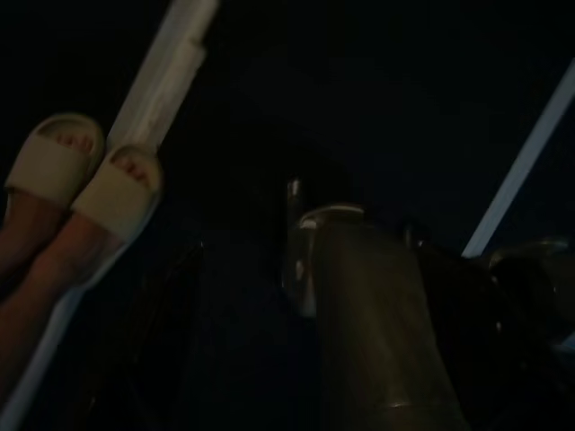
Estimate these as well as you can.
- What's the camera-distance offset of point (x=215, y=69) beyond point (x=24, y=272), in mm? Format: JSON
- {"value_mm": 103}
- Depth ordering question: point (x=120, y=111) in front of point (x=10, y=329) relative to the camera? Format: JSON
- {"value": false}
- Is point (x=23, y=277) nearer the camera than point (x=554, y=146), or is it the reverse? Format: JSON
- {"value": "point (x=23, y=277)"}
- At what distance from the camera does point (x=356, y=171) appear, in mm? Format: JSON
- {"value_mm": 659}
